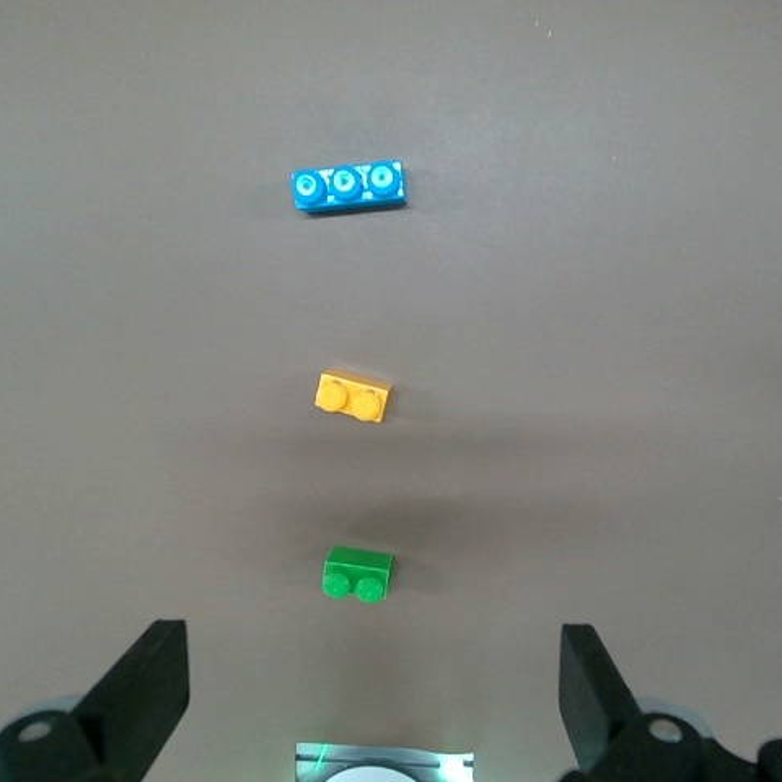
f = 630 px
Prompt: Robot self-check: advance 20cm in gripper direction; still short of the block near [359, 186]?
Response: Yes.

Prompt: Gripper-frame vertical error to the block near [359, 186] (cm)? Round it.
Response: Up 21cm.

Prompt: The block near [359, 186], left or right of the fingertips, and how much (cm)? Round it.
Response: Left 4cm.

